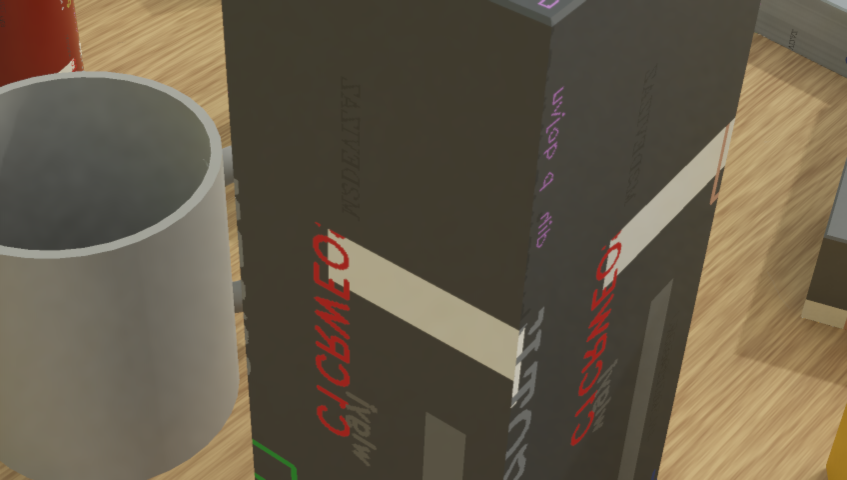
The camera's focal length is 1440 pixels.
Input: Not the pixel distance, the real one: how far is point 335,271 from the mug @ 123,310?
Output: 5in
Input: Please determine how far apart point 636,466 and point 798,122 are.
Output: 10in
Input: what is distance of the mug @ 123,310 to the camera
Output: 15in
